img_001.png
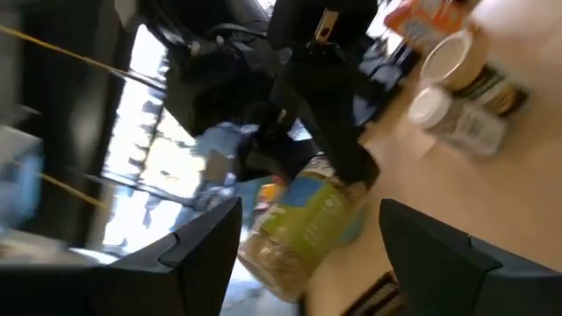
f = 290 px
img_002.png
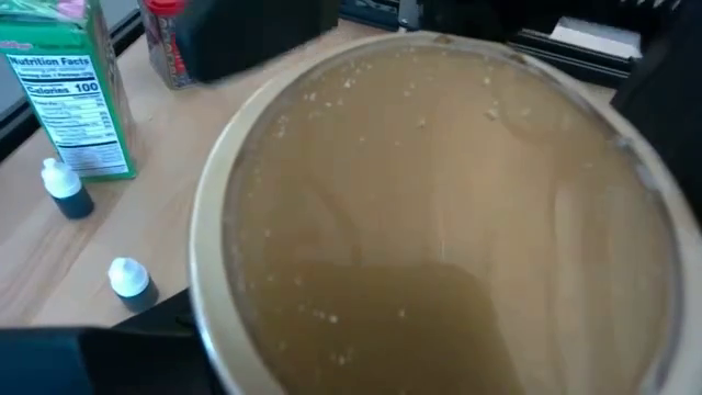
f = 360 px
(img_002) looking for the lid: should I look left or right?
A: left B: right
A
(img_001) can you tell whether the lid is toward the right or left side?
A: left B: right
B
